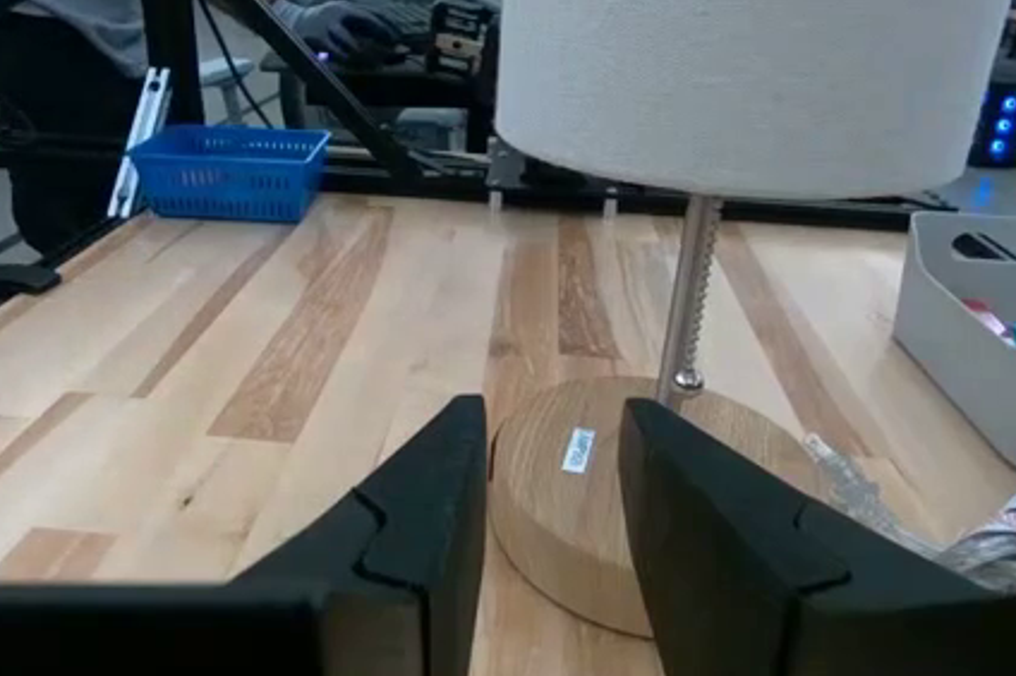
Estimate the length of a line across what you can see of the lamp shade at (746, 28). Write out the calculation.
True size ≈ 13.8 cm
Endpoints: (504, 28), (1000, 28)
Size in pixels = 1000 - 504 = 496 px
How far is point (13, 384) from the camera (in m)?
0.410
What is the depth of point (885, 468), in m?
0.391
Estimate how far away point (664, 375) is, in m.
0.316
